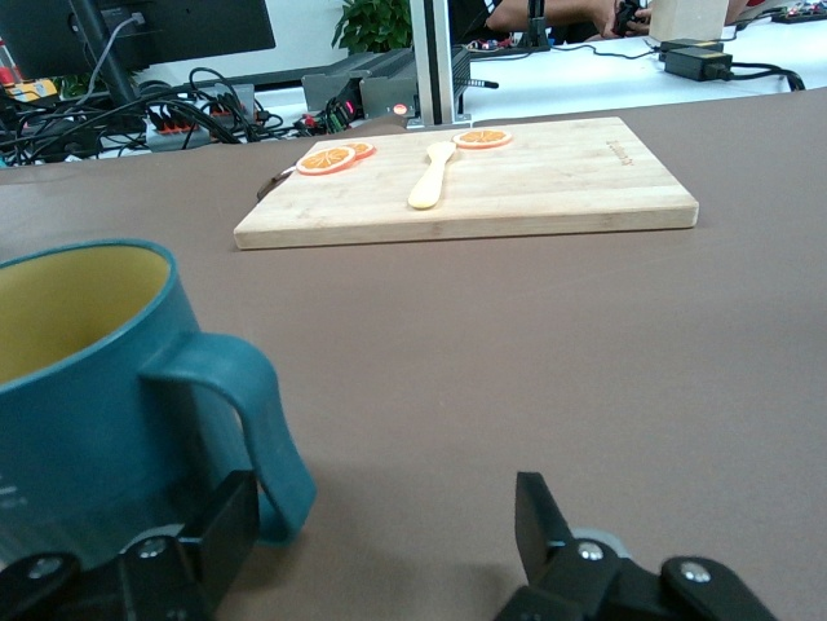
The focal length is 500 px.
The arm brings its fingertips to the cutting board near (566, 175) by translating the gripper 13 centimetres right, 15 centimetres up and 25 centimetres forward.
In this image, the cup near (131, 408) sits on the gripper's left.
